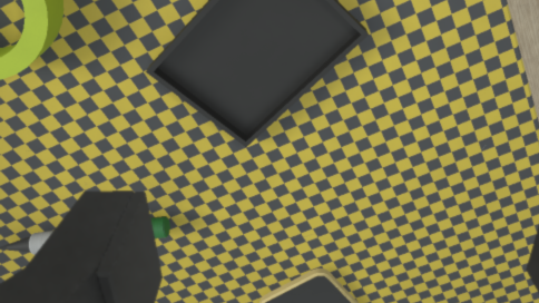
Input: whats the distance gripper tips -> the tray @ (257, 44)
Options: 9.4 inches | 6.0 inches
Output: 9.4 inches
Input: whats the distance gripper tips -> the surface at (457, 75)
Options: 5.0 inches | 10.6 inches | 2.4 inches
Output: 10.6 inches
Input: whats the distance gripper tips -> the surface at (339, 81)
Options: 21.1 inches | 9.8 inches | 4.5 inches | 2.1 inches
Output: 9.8 inches
